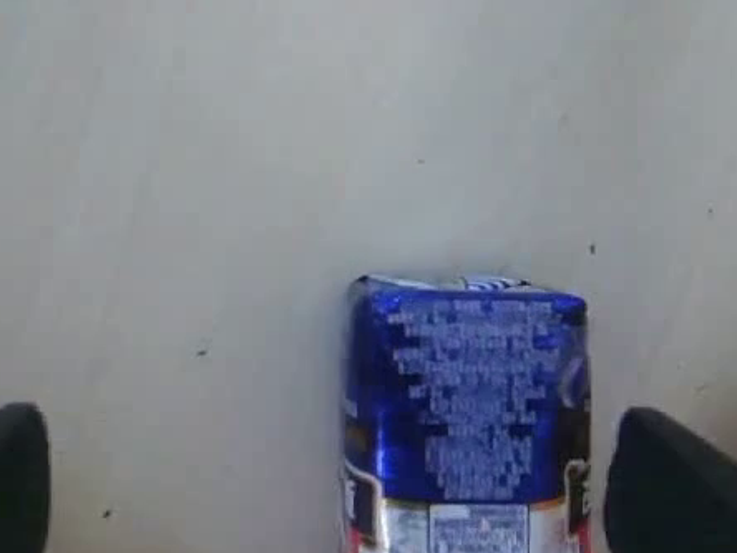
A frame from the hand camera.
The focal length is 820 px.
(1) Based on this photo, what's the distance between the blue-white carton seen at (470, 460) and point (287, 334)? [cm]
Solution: ~6 centimeters
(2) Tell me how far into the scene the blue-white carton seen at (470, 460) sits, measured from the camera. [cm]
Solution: It's 14 centimeters away.
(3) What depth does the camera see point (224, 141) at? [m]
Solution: 0.18 meters.
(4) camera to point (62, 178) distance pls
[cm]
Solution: Its depth is about 18 centimeters.
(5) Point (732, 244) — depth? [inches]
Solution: Looks like 8 inches.
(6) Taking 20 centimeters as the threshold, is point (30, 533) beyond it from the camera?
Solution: Nope.
